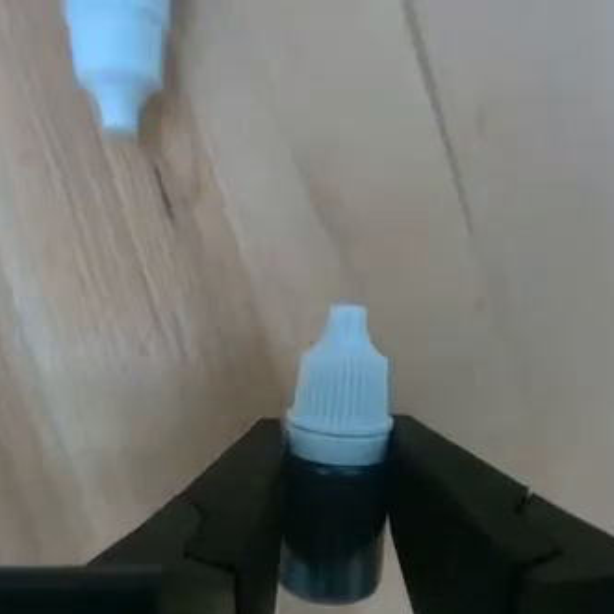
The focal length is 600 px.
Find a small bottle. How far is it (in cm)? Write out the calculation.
Location: (128, 65)
Edge pixels: (75, 67), (162, 67)
Size in the image = 162 - 75 = 87 px
Actual size ≈ 1.5 cm
Distance from the camera = focal length × actual size / size in the image = 600 × 1.5 / 87 = 10.3 cm
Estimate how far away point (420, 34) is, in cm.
11.8
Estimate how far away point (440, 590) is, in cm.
7.8
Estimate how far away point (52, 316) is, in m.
0.119
